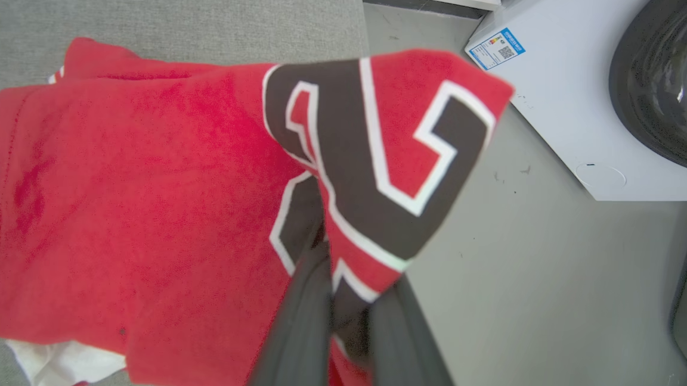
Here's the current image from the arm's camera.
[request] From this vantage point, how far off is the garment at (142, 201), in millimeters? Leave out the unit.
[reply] 132
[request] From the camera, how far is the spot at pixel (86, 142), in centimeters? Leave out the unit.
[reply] 12.7
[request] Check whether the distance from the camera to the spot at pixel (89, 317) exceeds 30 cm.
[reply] no
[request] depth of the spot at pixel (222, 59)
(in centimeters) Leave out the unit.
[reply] 18.1
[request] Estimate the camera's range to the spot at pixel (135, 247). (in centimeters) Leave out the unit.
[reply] 13.1
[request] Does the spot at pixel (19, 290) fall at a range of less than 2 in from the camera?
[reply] no
